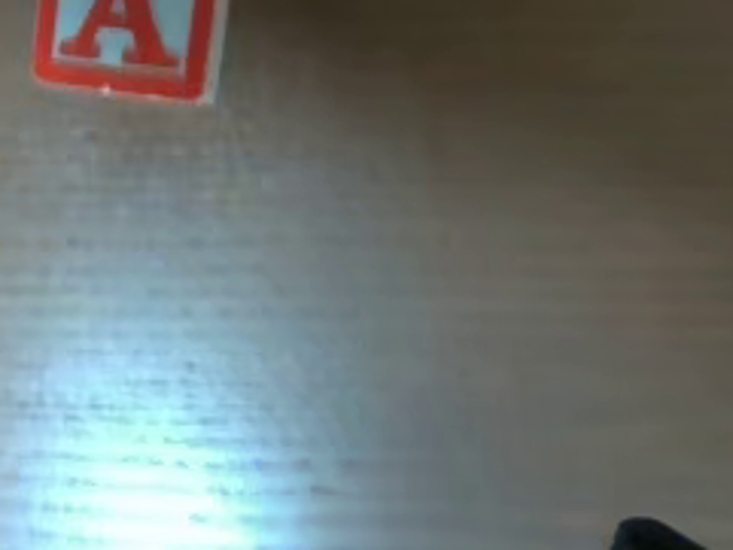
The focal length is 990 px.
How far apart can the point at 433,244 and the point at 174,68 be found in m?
0.066

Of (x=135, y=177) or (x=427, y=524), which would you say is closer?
(x=135, y=177)

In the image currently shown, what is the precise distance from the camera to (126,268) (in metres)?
0.195

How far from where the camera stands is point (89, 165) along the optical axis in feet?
0.625

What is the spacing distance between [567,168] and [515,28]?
0.094 feet

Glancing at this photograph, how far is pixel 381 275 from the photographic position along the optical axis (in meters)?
0.200

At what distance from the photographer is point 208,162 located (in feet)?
0.632

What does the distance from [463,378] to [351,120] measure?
0.056m

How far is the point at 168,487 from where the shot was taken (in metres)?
0.205

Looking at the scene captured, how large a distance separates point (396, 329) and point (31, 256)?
0.246 feet

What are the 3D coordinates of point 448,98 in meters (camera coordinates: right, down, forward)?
(0.015, -0.034, 0.195)

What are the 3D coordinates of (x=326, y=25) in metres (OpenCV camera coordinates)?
(-0.008, -0.048, 0.190)

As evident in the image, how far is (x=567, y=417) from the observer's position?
0.210 meters

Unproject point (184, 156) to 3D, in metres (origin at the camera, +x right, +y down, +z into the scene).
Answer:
(-0.036, -0.023, 0.192)

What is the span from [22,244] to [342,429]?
0.075 metres

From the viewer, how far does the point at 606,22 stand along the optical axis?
19.5 centimetres

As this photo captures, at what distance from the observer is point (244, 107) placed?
0.191 meters

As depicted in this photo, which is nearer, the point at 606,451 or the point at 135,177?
the point at 135,177

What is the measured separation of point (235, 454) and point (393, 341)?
40 mm

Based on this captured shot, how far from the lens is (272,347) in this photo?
7.92 inches
